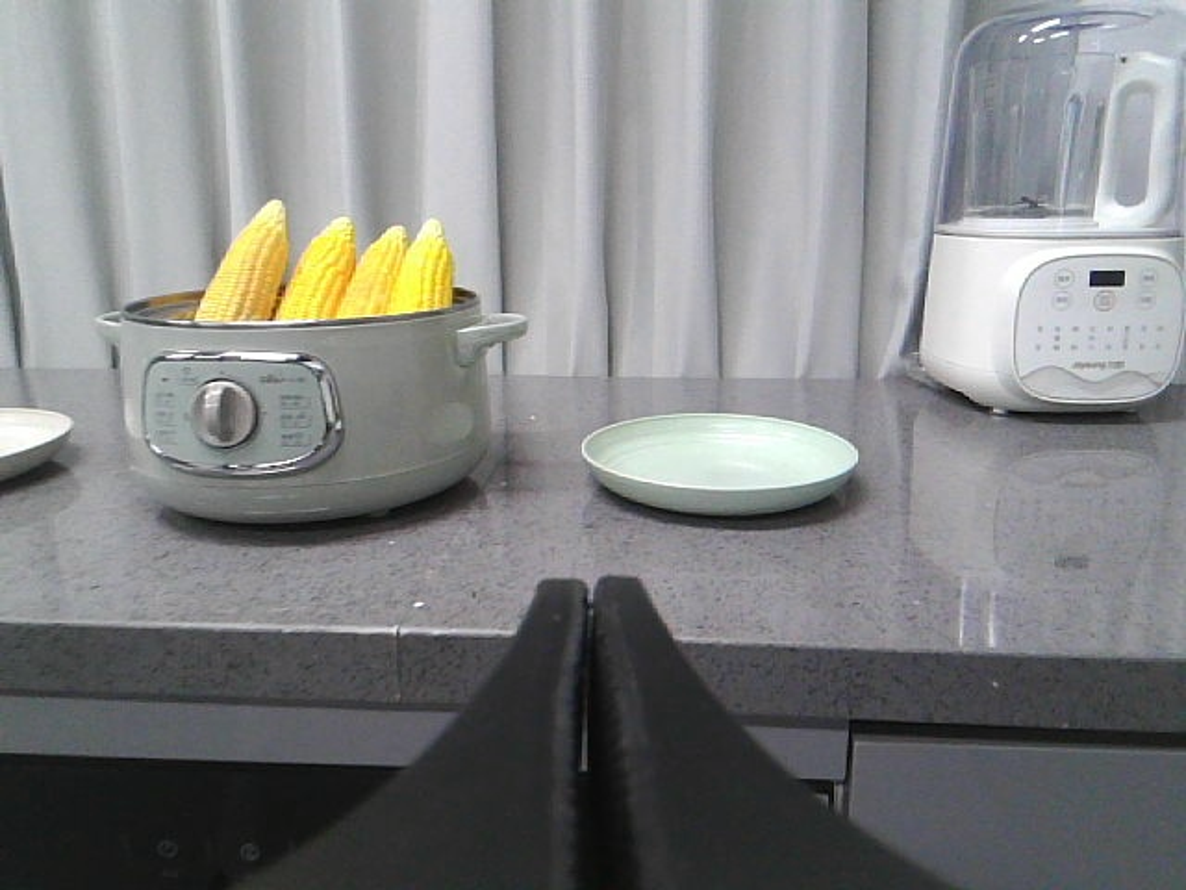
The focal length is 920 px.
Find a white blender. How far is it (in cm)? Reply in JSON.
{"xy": [1057, 223], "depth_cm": 82.6}
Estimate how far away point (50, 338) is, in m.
1.086
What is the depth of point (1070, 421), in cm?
84.1
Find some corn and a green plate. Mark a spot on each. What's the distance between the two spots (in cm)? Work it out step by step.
Corn: at (340, 273), depth ≈ 70.4 cm
Green plate: at (718, 460), depth ≈ 69.5 cm
Offset across the image ≈ 32.1 cm
Depth offset = 70.4 - 69.5 = 0.9 cm
Straight-line distance = √(offset across the image² + depth offset²) = √(32.1² + 0.9²) = 32.1 cm
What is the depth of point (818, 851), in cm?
6.7
